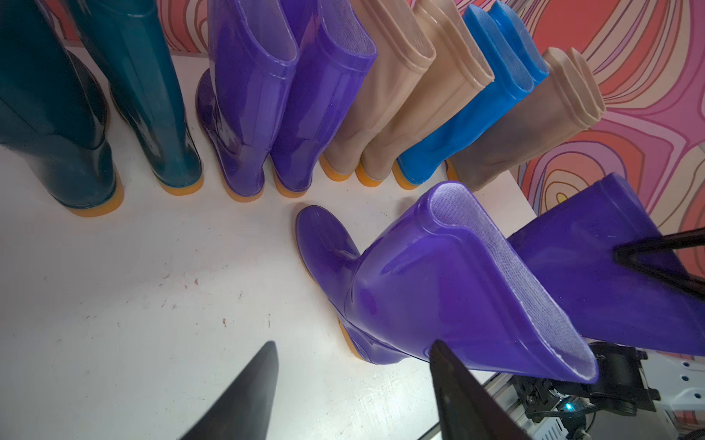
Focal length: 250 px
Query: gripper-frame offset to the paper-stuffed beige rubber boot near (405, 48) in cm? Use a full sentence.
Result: Your fingertips get to the paper-stuffed beige rubber boot near (405, 48) if you move the hand 5.4 centimeters to the right, 11.8 centimeters up and 23.9 centimeters forward.
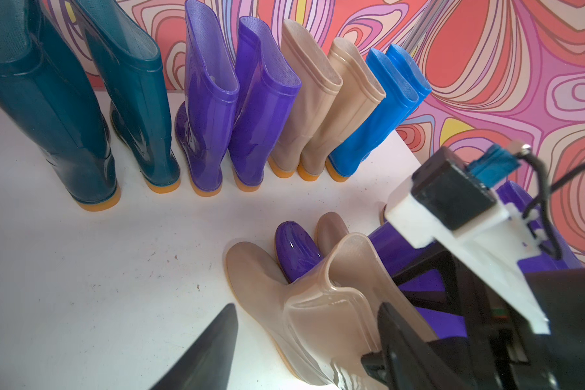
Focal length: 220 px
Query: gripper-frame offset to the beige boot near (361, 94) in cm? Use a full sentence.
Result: Your fingertips get to the beige boot near (361, 94) if you move the hand 9.7 centimeters to the right, 5.8 centimeters up and 35.6 centimeters forward.
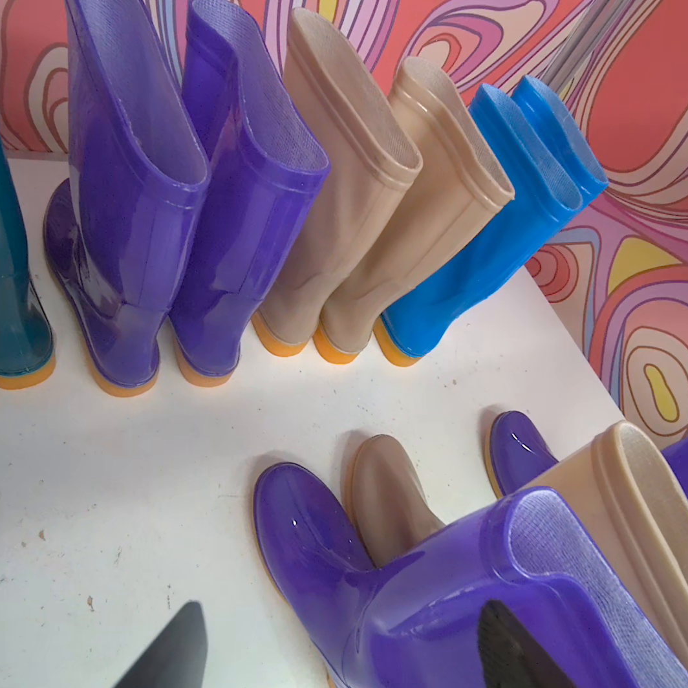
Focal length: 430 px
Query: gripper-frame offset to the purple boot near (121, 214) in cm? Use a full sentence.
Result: Your fingertips get to the purple boot near (121, 214) if you move the hand 11.5 centimeters to the left, 5.8 centimeters up and 17.8 centimeters forward.
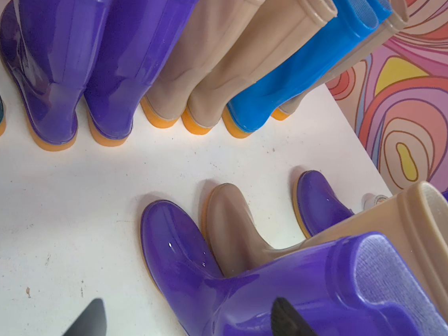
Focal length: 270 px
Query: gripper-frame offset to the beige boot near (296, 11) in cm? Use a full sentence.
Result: Your fingertips get to the beige boot near (296, 11) if you move the hand 12.1 centimeters to the right, 9.6 centimeters up and 27.4 centimeters forward.
